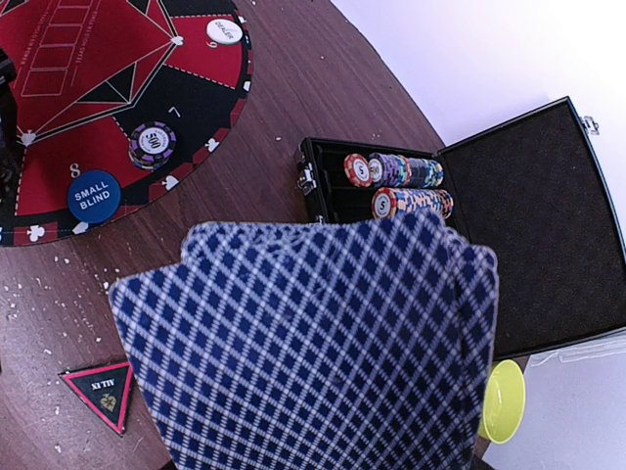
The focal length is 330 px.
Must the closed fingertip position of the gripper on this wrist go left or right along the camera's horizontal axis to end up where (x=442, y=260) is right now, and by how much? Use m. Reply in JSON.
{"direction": "right", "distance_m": 0.020}

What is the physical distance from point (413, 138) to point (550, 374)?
0.506 meters

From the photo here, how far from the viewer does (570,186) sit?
324mm

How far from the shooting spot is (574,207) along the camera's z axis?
1.053 feet

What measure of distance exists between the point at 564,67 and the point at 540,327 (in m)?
0.359

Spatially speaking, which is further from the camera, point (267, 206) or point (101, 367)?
point (267, 206)

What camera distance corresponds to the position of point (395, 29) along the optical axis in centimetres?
48.2

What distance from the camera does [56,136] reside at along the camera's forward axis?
231mm

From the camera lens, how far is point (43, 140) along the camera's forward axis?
0.223 metres

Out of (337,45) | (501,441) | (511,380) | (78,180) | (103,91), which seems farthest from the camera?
(337,45)

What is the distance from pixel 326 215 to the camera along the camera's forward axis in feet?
1.028

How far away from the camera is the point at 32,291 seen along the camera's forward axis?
19.3 cm

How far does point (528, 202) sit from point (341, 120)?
263mm

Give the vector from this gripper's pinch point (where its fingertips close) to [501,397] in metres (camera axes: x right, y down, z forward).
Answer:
(0.256, 0.177, 0.285)

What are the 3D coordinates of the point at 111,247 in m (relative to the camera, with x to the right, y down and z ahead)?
(-0.171, 0.013, 0.238)

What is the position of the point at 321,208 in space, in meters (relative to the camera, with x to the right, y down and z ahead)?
(0.003, -0.023, 0.315)

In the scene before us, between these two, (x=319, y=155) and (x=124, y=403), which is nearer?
(x=124, y=403)

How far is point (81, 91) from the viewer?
0.252m

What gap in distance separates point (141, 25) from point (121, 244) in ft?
0.876

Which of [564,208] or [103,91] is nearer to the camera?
[103,91]

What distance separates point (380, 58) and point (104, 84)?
43.5cm

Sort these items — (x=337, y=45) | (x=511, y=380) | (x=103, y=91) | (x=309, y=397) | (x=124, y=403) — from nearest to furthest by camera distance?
(x=309, y=397) → (x=124, y=403) → (x=103, y=91) → (x=511, y=380) → (x=337, y=45)

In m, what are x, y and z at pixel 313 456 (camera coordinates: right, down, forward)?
(-0.001, 0.047, 0.059)

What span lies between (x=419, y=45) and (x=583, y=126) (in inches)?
11.50

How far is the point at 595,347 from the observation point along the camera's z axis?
0.439 m

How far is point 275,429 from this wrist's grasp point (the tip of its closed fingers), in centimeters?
4.1

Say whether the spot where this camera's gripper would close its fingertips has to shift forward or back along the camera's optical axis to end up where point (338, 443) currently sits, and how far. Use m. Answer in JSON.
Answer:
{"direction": "back", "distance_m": 0.033}
